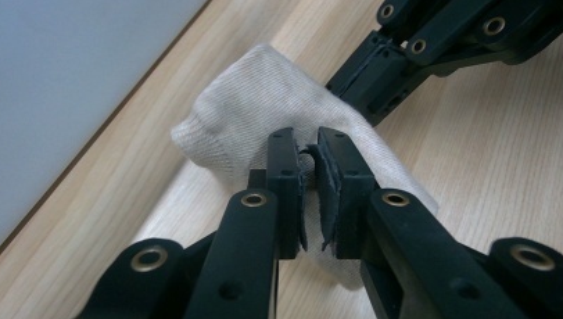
From the lens, the cloth at pixel column 268, row 96 is about 9 cm away.
From the lens, point column 437, row 71 is about 10 cm away.
From the lens, point column 474, row 71 is about 16 cm away.
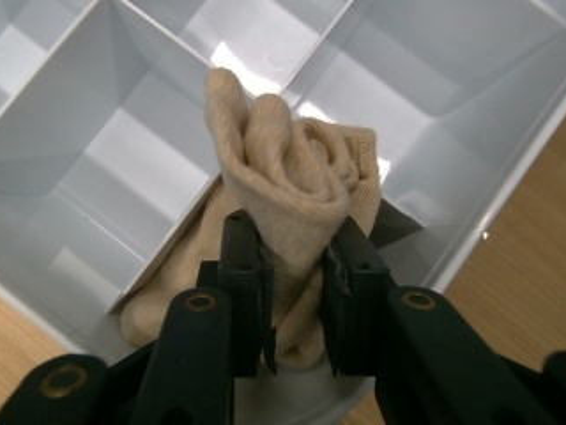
From the lens, the white tray at pixel column 11, row 54 is about 16 cm away.
From the lens, point column 71, row 232 is about 16 cm away.
From the lens, point column 165, row 130 is about 16 cm away.
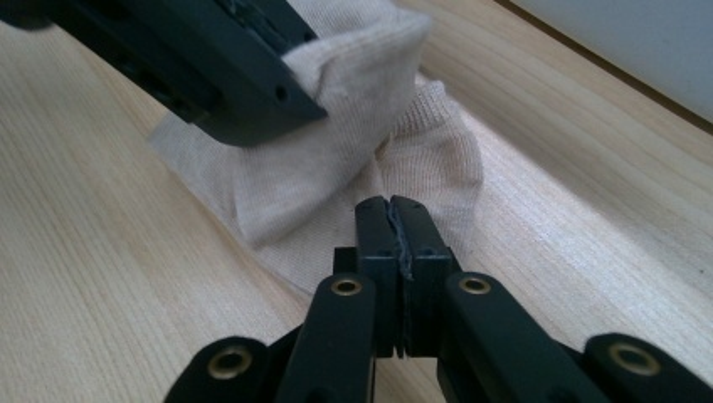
From the lens, point column 501, row 350 is about 5 cm away.
From the lens, point column 565, row 120 is about 12 cm away.
From the lens, point column 507, row 27 is about 14 cm away.
